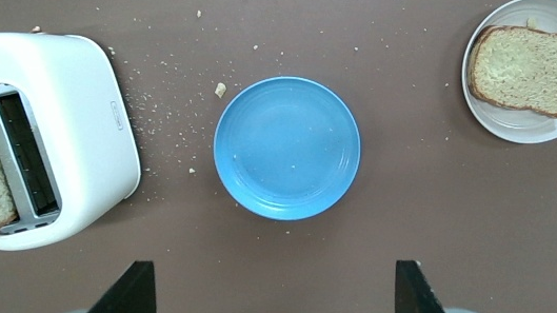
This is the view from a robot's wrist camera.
After spinning the image a half circle, would the white toaster lie left or right of centre?
A. right B. left
Answer: A
After a left-right mirror of this image, would the white toaster sit in the left or right half?
A. right B. left
Answer: A
